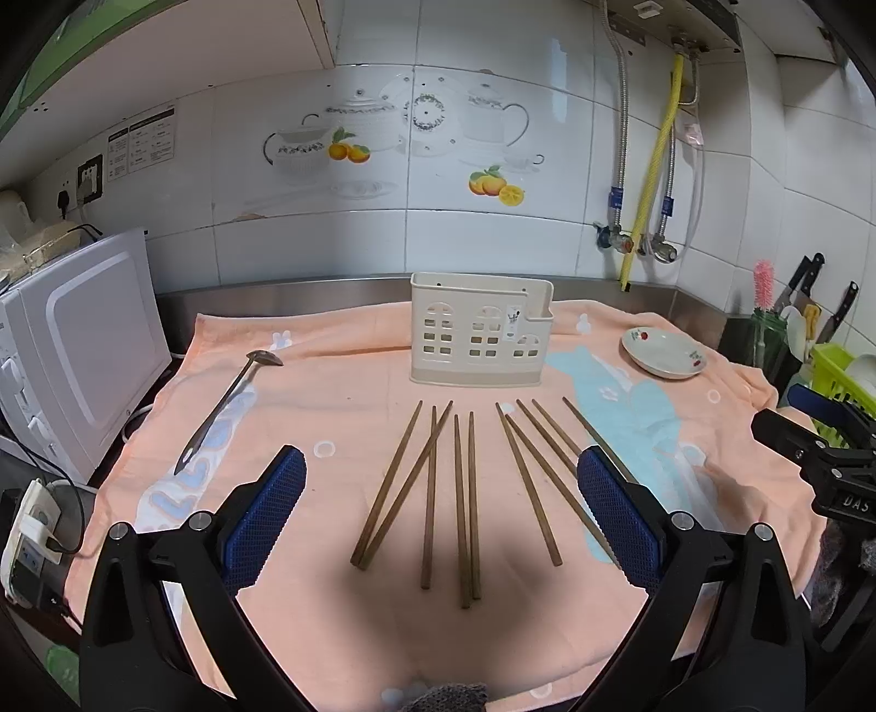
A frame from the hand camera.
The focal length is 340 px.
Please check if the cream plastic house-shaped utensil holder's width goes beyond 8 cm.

yes

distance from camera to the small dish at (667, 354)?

It's about 57.1 cm away.

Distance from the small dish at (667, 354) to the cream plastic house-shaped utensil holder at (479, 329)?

Best guess: 43.1 cm.

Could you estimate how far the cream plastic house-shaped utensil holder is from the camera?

The depth is 43.4 cm.

